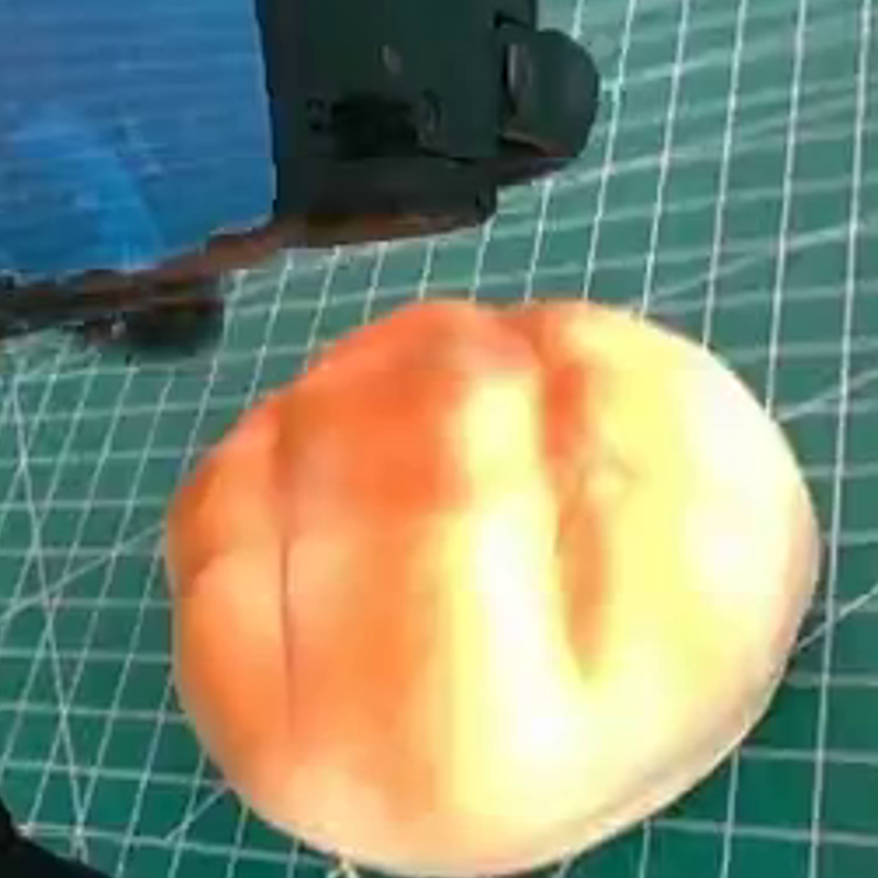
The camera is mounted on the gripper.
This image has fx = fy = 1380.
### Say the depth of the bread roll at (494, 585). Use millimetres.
145 mm

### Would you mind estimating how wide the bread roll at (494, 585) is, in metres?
0.08 m

